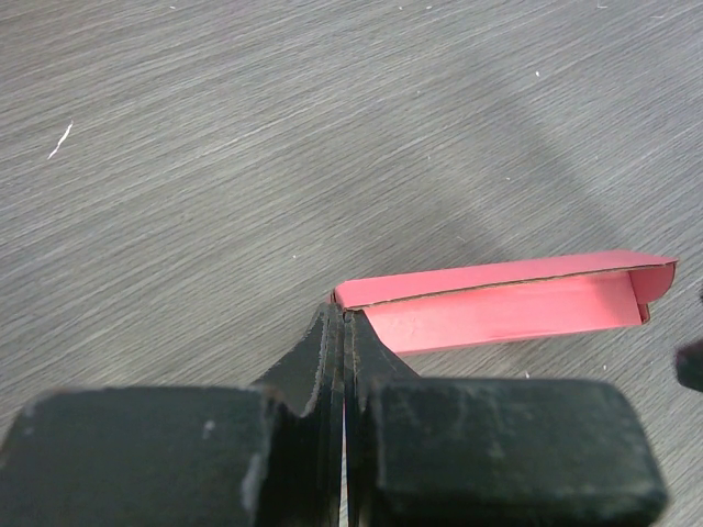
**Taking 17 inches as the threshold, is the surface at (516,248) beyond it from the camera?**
no

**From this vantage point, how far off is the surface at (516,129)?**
About 11.3 inches.

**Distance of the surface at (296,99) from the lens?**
It's about 10.6 inches away.

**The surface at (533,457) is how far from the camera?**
Estimated at 1.2 inches.

